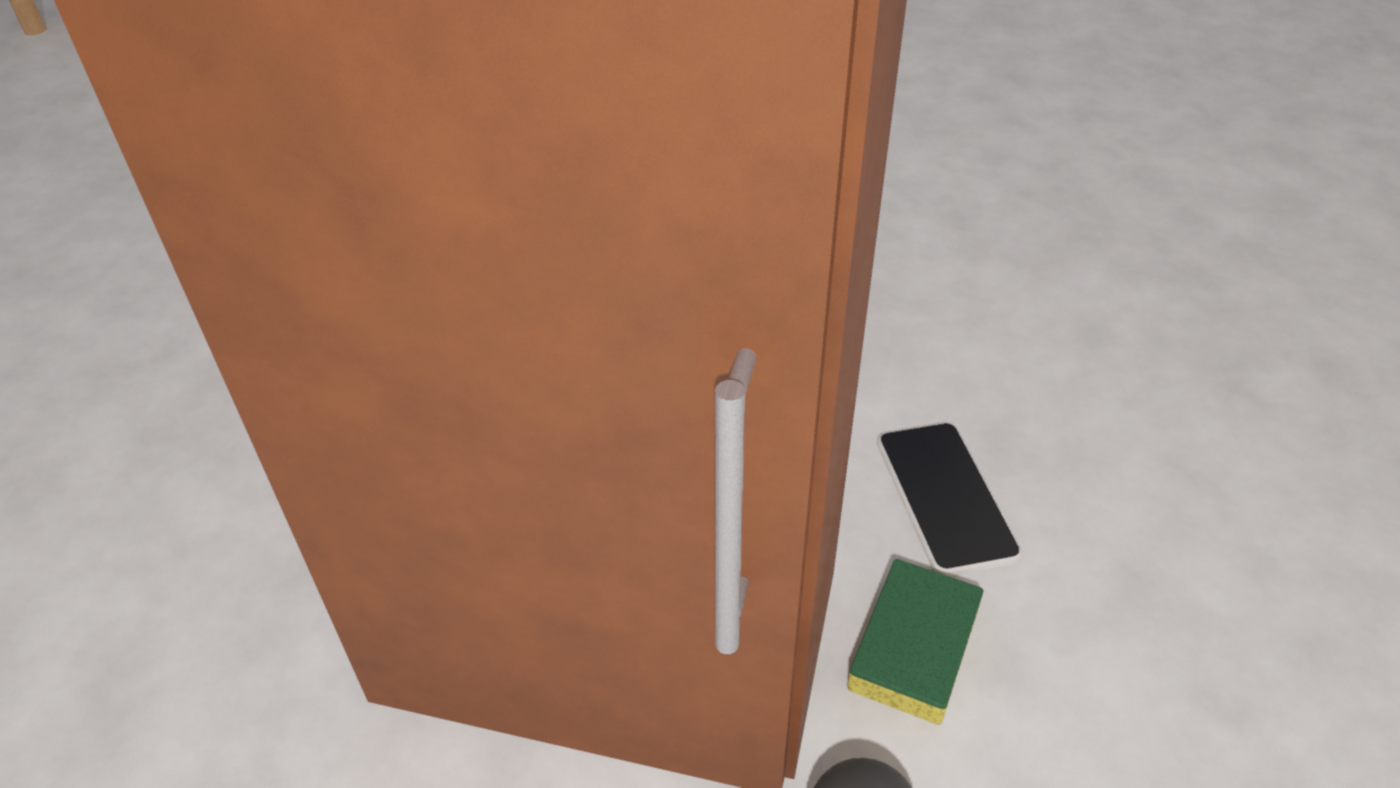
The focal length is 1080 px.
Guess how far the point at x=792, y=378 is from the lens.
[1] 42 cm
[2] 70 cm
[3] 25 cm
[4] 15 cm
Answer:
1
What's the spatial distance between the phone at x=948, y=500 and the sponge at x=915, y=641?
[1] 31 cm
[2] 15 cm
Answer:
2
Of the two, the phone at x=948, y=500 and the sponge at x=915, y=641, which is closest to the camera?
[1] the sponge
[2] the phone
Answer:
1
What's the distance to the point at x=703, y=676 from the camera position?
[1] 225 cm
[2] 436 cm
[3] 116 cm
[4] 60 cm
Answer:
4
